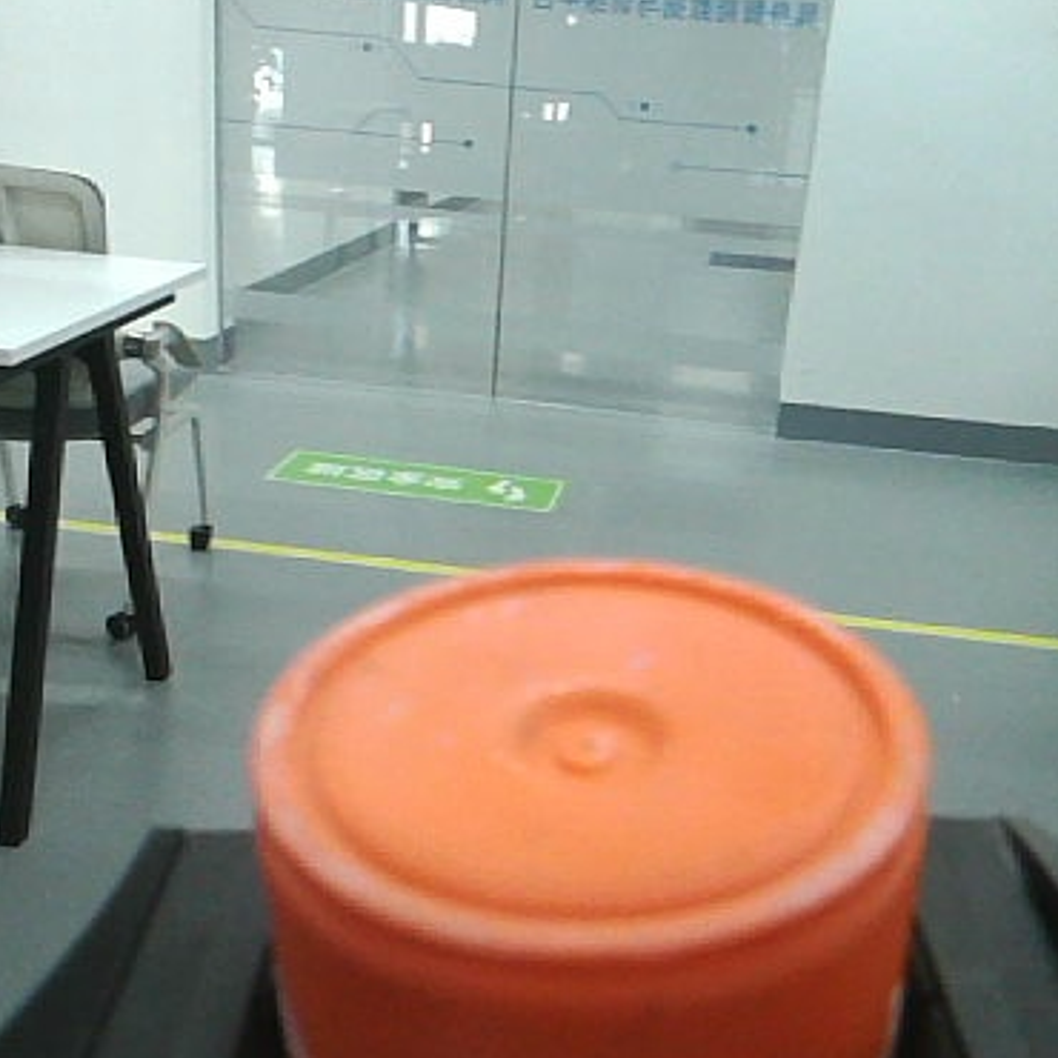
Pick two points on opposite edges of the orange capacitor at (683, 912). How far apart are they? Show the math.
True size ≈ 3.6 cm
Opposite edges: (275, 912), (910, 912)
Size in the image = 910 − 275 = 635 px
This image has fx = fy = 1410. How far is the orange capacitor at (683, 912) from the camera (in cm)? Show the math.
Depth = focal length × true size / size in the image = 1410 × 3.6 / 635 = 8.0 cm
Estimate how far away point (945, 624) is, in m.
3.120
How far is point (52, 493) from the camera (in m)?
2.033
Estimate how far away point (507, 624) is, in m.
0.093
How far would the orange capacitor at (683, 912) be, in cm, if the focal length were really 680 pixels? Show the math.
Depth = focal length × true size / size in the image = 680 × 3.6 / 635 = 3.9 cm
